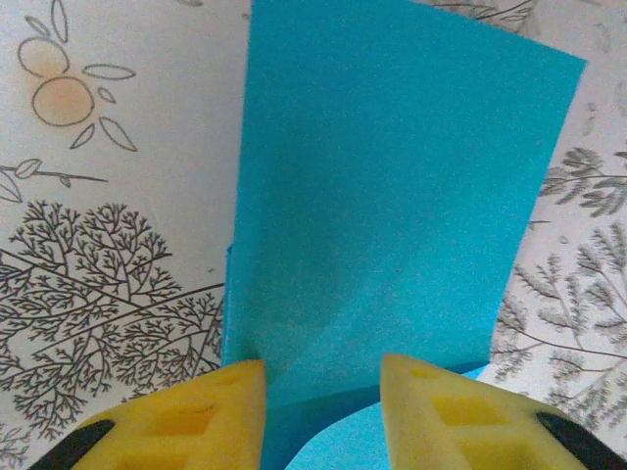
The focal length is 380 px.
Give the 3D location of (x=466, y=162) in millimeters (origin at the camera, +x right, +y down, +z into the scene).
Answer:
(41, -20, 103)

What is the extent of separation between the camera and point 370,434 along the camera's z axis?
10.9 cm

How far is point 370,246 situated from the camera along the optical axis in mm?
97

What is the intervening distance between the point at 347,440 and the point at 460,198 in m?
0.07

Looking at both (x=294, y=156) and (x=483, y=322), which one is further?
(x=483, y=322)

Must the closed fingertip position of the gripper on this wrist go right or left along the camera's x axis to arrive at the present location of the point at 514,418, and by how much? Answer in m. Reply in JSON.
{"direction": "right", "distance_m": 0.031}

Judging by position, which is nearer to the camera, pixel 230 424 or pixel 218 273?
pixel 230 424

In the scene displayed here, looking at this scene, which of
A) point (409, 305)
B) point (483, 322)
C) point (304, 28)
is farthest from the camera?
point (483, 322)

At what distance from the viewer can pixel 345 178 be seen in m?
0.09

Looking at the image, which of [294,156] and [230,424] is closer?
[230,424]

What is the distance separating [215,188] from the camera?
10.2 cm

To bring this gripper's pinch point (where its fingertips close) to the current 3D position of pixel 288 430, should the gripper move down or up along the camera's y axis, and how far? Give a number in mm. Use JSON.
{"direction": "down", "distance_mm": 17}

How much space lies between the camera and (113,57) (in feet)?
0.30

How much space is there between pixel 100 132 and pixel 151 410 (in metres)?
0.07

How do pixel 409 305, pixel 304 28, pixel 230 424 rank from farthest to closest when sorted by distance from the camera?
pixel 409 305 → pixel 304 28 → pixel 230 424

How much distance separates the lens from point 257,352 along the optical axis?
9.3 cm

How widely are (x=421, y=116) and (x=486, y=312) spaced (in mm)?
74

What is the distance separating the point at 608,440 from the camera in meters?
0.16

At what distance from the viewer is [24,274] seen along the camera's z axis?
9.0 centimetres

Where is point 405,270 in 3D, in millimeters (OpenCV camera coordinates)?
(24, 9, 103)

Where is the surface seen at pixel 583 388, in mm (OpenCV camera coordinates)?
(109, 63, 155)

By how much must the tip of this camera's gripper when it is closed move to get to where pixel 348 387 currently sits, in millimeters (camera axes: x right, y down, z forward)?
(7, 7, 10)

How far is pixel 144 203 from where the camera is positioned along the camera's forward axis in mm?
97

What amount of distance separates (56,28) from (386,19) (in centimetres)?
7.6

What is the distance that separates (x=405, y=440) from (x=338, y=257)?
0.04m

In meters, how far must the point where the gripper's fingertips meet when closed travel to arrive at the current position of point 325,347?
0.007
